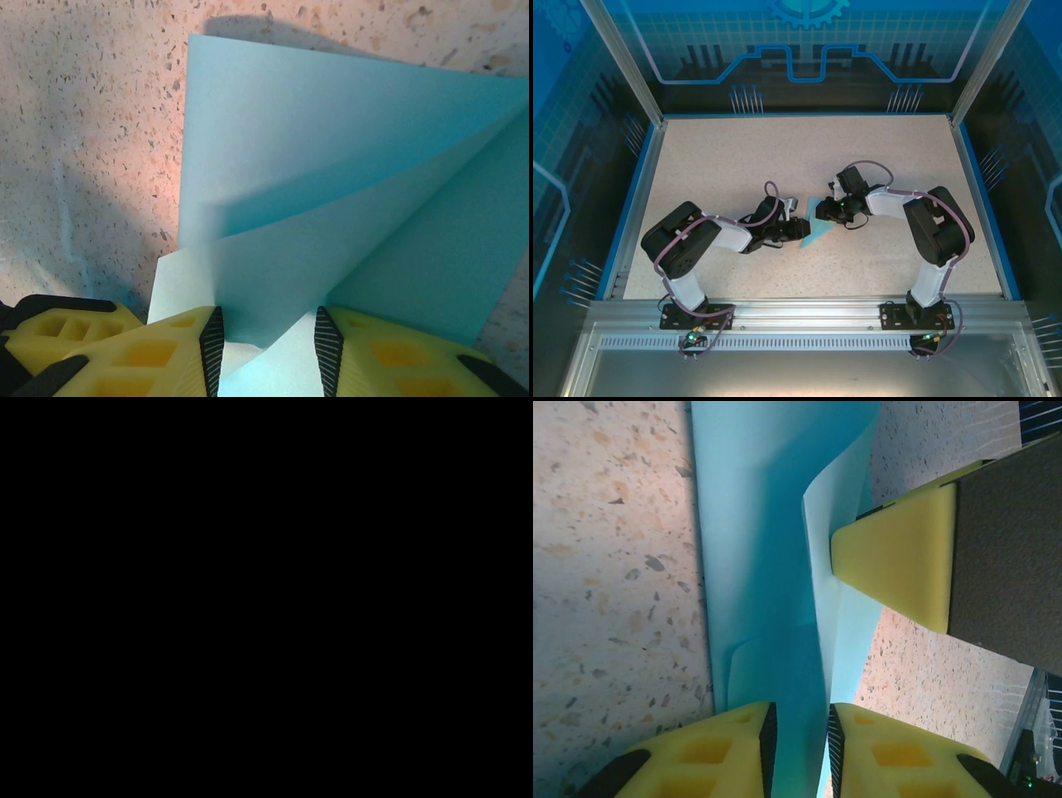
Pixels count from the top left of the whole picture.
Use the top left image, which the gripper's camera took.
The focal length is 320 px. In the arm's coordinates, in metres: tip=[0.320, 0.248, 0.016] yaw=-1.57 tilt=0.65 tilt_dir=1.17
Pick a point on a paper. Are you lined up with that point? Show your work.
Paper: pixel (330, 166)
Where the gripper would land if lowered straight down: (279, 314)
Error right in the picture ~ 0.015 m
Error up in the picture ~ 0.045 m
Picture right, in the arm's axes = (cos(yaw), sin(yaw)) = (cos(-1.57), sin(-1.57)) = (0.001, -1.000)
Picture up, in the arm's axes = (-sin(yaw), cos(yaw)) = (1.000, 0.001)
Move = error right * picture right + error up * picture up = 0.015 * (0.001, -1.000) + 0.045 * (1.000, 0.001) = (0.045, -0.015) m
Goal = tip + move = (0.320, 0.248) + (0.045, -0.015) = (0.365, 0.233) m
Distance to move = sqrt(0.045**2 + (-0.015)**2) = 0.047 m
Lined up (within 0.02 m)? 0.047 >= 0.02, so no
